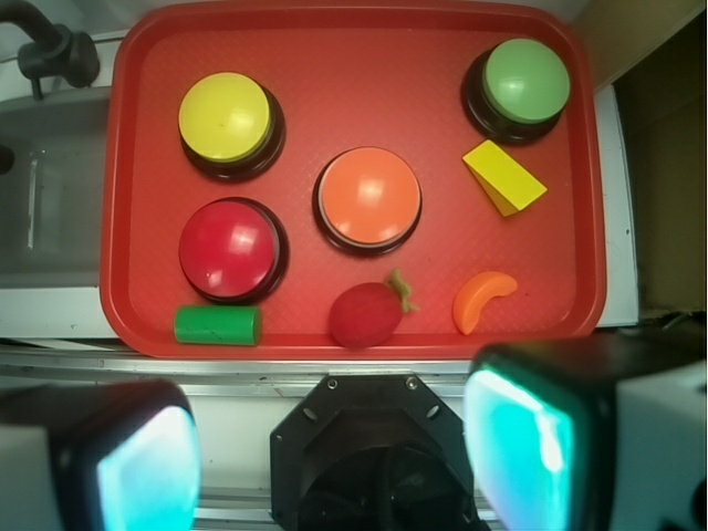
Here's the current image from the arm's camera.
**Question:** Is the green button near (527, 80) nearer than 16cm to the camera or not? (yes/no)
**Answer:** no

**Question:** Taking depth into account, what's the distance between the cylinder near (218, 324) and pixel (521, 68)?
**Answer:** roughly 30.2cm

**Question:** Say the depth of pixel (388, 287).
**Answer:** roughly 28.8cm

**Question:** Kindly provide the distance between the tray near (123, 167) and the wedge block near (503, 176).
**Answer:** roughly 30.5cm

